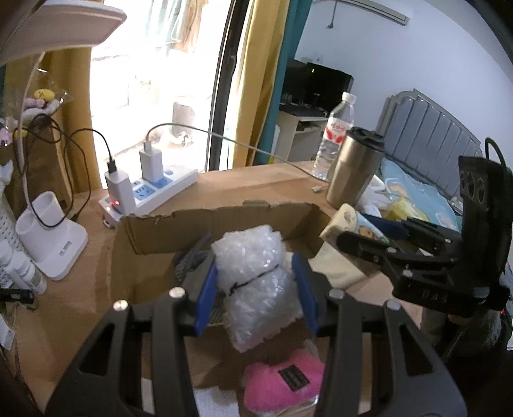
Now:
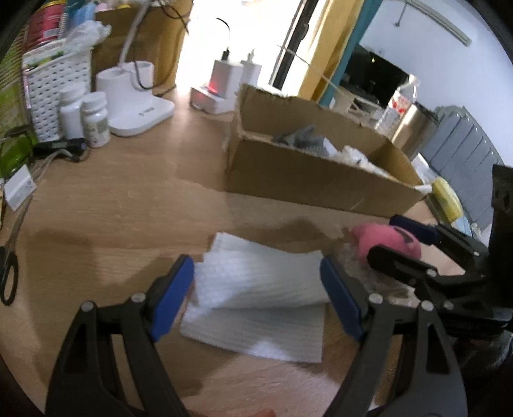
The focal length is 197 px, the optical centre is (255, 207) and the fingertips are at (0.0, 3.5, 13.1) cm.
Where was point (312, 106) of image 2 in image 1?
[202, 212]
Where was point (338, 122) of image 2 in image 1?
[239, 216]
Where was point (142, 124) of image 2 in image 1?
[65, 265]
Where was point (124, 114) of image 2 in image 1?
[48, 257]
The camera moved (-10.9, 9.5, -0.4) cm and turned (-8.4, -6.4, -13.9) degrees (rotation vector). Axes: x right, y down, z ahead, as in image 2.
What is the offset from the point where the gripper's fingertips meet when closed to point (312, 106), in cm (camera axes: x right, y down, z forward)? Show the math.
Match in image 1: (202, 212)
Lens distortion: too large to triangulate
Depth ≈ 22.7 cm
Right of the camera ≈ 7.5 cm
Down from the camera ≈ -13.2 cm
From the fingertips = (right, down, depth) − fingertips = (7.5, -13.2, 22.7) − (0.0, 3.5, 13.1) = (7.5, -16.7, 9.6) cm
Between the fingers? no
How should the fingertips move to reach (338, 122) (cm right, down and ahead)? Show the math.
Match in image 1: (239, 216)
Lens distortion: too large to triangulate
Depth ≈ 24.4 cm
Right of the camera ≈ 11.8 cm
Down from the camera ≈ -12.1 cm
From the fingertips = (right, down, depth) − fingertips = (11.8, -12.1, 24.4) − (0.0, 3.5, 13.1) = (11.8, -15.6, 11.3) cm
Between the fingers? no
